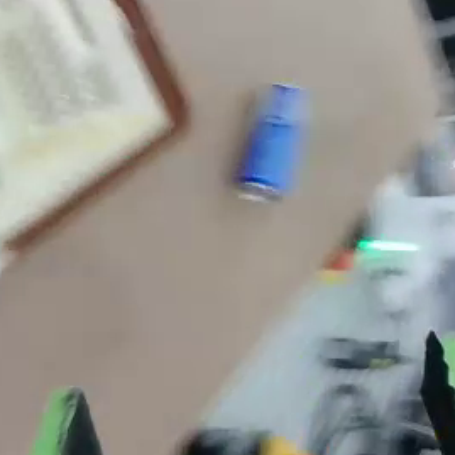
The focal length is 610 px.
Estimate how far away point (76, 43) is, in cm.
39.1
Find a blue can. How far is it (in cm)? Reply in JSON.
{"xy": [269, 166], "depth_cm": 67.5}
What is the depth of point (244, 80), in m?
0.71
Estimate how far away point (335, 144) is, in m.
0.85
